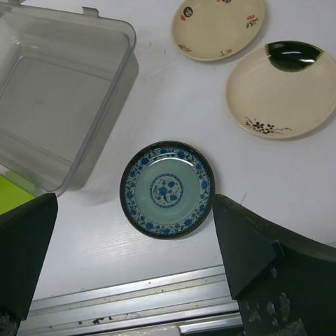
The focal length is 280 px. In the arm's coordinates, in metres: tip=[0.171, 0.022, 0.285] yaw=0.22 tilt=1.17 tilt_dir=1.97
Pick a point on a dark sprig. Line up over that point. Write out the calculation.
Dark sprig: at (262, 127)
Going straight down, the gripper lands at: (216, 224)
Gap right in the picture ≈ 0.076 m
Gap up in the picture ≈ 0.139 m
Picture right, in the arm's axes = (cos(yaw), sin(yaw)) = (cos(0.22), sin(0.22)) = (0.976, 0.218)
Picture up, in the arm's axes = (-sin(yaw), cos(yaw)) = (-0.218, 0.976)
Move = gap right × picture right + gap up × picture up = 0.076 × (0.976, 0.218) + 0.139 × (-0.218, 0.976) = (0.044, 0.152) m
New position = tip + move = (0.171, 0.022) + (0.044, 0.152) = (0.215, 0.174) m
Distance to move = √(0.044² + 0.152²) = 0.158 m
Lined up before moving (within 0.02 m)? 0.158 ≥ 0.02, so no
